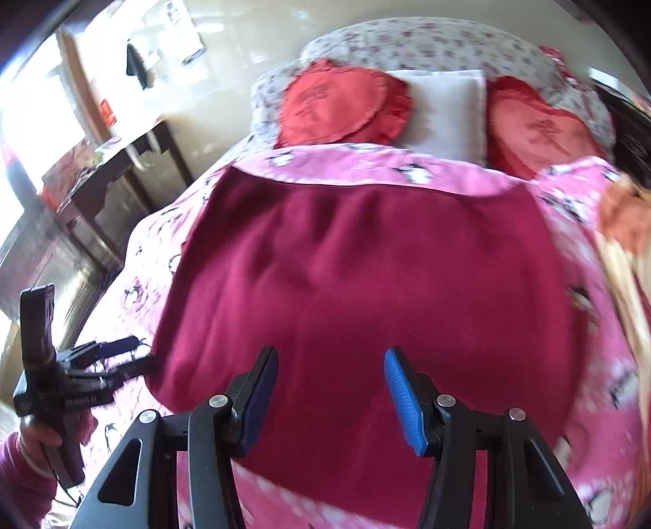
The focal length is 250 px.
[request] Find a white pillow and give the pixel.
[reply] x=443, y=106
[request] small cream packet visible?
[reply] No.
